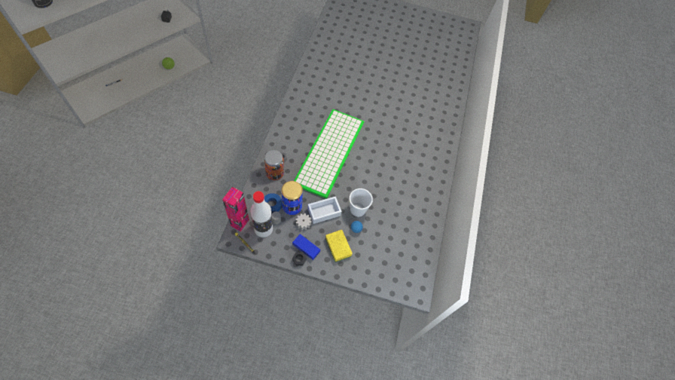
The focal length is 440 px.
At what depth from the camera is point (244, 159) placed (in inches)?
91.26

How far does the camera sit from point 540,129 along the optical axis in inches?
101.57

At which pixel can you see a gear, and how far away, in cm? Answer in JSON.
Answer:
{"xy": [303, 222], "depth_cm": 144.0}

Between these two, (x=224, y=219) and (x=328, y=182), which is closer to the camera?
(x=328, y=182)

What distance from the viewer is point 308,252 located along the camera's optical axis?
1.389m

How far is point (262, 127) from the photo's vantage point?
7.956 feet

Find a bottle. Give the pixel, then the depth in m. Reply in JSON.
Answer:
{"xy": [261, 216], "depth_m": 1.297}

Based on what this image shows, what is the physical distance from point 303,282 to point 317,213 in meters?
0.660

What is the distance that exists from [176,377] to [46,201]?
3.503 ft

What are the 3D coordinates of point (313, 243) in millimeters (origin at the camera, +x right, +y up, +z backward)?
(-78, -171, -1405)

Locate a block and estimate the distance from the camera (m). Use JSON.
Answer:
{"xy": [306, 246], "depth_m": 1.398}

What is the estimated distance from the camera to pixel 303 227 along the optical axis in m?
1.437

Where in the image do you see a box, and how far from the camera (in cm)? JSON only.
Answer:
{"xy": [236, 209], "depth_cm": 129.5}

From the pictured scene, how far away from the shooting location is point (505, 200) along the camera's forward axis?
233.2 centimetres

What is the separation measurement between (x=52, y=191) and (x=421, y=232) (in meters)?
1.793

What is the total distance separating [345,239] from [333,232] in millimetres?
45

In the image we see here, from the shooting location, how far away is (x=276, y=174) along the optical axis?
148.9 centimetres

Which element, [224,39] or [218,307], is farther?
[224,39]

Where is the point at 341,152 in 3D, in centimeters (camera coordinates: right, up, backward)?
(1.5, 13.4, -158.6)

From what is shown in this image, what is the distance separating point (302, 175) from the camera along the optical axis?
152.8 centimetres

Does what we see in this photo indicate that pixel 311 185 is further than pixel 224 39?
No
